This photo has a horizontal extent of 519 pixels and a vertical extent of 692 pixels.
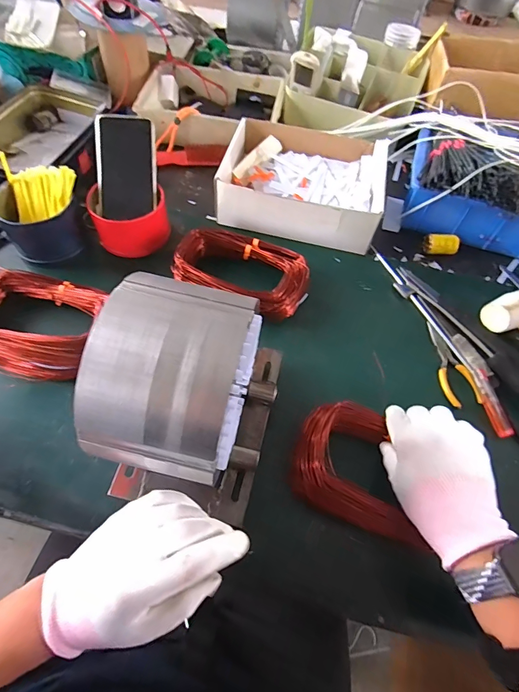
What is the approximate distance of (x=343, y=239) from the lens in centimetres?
56.2

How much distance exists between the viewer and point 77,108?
694 millimetres

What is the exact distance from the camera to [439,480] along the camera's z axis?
12.82 inches

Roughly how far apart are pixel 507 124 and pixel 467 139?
0.319 ft

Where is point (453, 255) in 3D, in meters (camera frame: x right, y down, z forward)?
(0.310, -0.145, 0.606)

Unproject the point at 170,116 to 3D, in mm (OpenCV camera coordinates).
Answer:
(-154, -394, 652)

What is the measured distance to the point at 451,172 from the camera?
0.544m

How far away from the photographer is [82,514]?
39.1 cm

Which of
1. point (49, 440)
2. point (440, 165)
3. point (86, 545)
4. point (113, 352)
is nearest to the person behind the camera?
point (113, 352)

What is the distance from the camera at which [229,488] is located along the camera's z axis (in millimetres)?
375

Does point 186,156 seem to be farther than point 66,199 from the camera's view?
Yes

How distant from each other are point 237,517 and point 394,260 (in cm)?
43.9

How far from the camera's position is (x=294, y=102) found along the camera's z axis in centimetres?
70.8

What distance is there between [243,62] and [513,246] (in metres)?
0.637

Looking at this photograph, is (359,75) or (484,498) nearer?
(484,498)

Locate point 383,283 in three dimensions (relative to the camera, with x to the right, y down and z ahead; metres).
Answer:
(0.183, -0.092, 0.560)

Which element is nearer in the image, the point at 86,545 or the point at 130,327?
the point at 130,327

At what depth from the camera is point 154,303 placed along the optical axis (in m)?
0.267

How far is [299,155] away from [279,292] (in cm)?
29.3

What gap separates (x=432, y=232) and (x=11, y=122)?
71.8 centimetres

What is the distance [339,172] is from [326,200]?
0.066 meters

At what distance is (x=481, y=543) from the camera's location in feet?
0.972

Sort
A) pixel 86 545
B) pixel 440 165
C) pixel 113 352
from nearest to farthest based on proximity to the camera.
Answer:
pixel 113 352 < pixel 86 545 < pixel 440 165
